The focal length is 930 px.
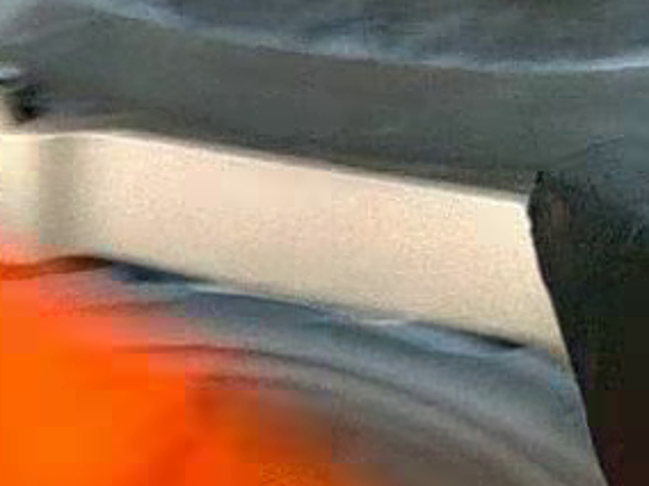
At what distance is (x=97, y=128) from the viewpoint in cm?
43.6

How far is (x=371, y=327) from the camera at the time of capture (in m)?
0.43

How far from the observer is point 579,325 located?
0.321ft

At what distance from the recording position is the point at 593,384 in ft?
0.32

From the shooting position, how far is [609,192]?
0.09 meters
